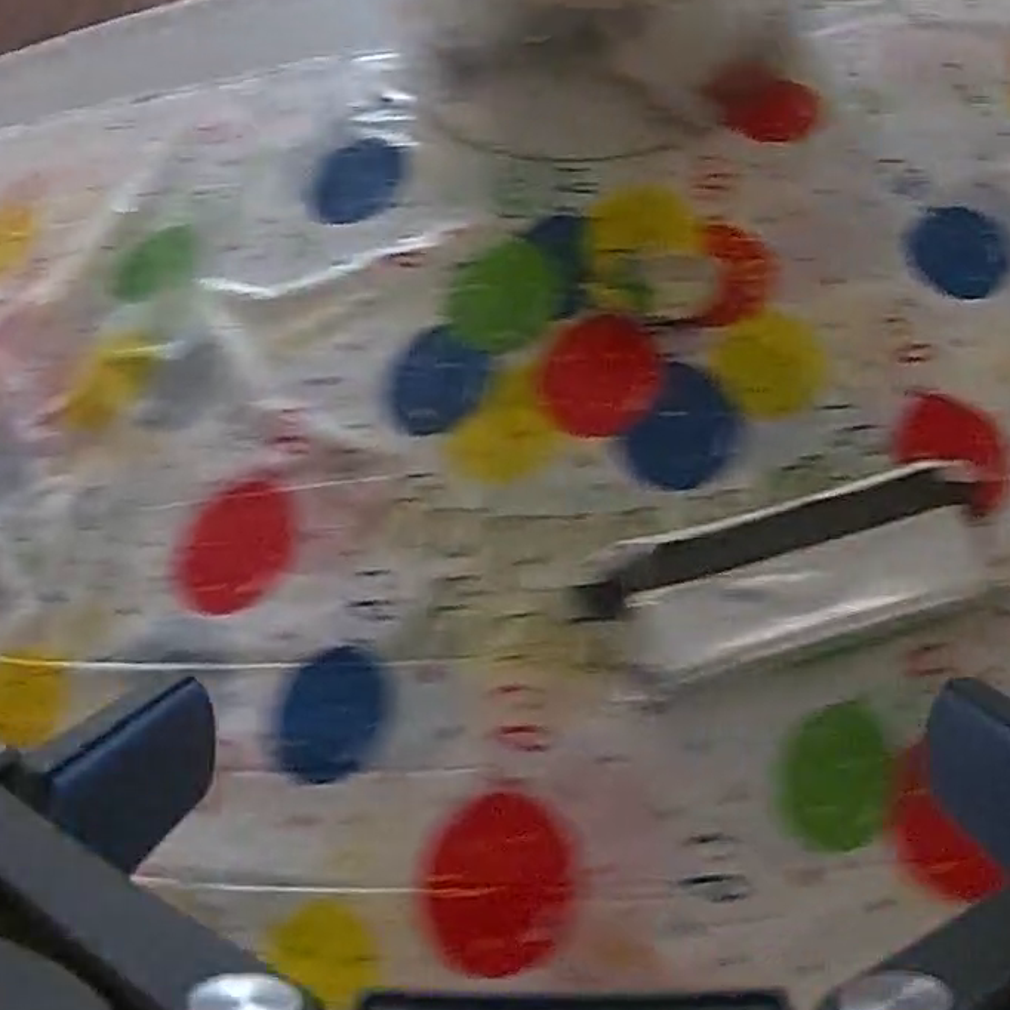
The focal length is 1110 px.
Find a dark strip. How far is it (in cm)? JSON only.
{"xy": [816, 520], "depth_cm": 31.0}
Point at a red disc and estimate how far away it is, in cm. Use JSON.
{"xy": [495, 881], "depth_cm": 28.2}
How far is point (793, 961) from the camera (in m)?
0.258
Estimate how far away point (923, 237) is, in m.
0.392
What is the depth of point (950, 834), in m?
0.270
